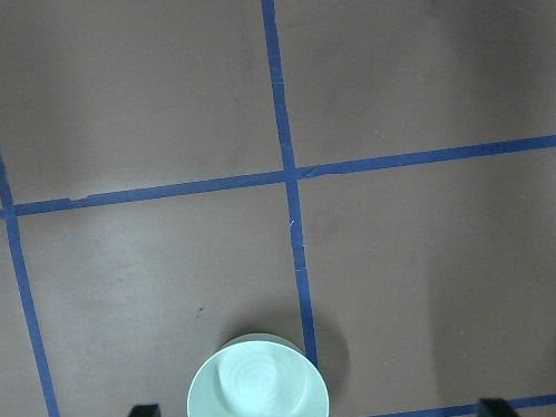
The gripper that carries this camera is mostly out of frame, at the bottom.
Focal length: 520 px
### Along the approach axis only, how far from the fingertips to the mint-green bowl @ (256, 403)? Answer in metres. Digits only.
0.303

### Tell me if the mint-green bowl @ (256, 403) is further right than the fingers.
No

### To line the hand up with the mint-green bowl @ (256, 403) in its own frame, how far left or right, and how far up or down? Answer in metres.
left 0.032, down 0.139

